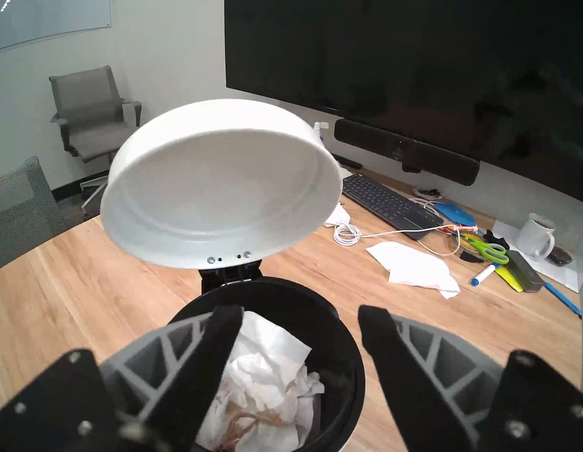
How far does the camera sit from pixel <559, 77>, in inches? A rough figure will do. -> approx. 20 in
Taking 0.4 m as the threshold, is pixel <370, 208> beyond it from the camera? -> yes
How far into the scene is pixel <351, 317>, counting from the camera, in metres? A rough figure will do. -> approx. 0.54 m
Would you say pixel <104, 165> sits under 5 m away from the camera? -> yes
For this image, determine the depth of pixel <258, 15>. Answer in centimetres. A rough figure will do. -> approx. 96 cm
